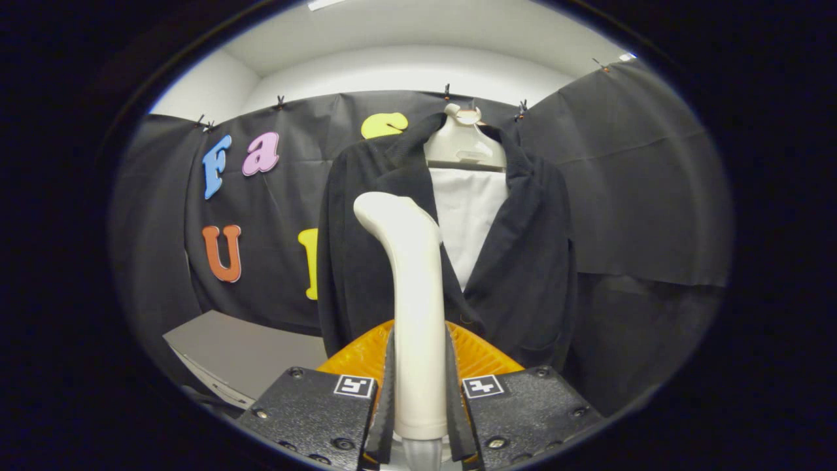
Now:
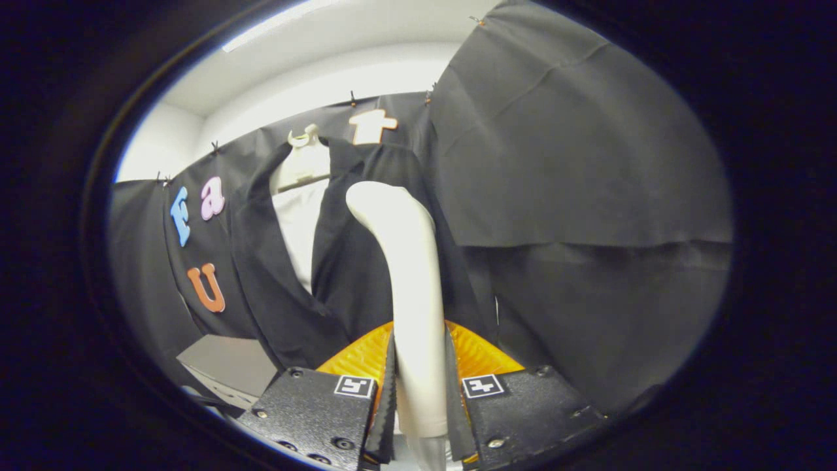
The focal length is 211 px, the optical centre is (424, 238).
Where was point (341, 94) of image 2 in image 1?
[435, 84]
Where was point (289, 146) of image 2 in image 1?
[443, 119]
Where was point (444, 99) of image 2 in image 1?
[548, 122]
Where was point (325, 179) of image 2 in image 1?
[498, 172]
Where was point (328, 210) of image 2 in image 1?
[516, 207]
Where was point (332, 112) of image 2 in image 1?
[425, 99]
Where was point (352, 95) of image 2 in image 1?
[447, 89]
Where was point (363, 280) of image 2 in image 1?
[524, 288]
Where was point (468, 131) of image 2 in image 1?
[570, 160]
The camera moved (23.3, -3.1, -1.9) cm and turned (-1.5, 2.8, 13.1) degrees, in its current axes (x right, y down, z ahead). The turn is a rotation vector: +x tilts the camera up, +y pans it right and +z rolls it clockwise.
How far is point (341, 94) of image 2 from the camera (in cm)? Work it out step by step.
In image 1: (435, 84)
Lens distortion: too large to triangulate
Estimated depth ~ 71.0 cm
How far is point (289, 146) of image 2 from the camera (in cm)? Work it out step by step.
In image 1: (443, 119)
Lens distortion: too large to triangulate
Estimated depth ~ 32.1 cm
